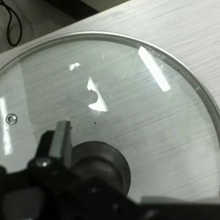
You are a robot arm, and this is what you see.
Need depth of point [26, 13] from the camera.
118.3 centimeters

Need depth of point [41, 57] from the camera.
27.4 centimeters

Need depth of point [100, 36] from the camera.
27.1 centimeters

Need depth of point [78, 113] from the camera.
27.9 centimeters

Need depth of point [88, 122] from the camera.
28.0 centimeters

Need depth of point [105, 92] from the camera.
27.9 centimeters

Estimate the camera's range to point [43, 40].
27.2 centimeters

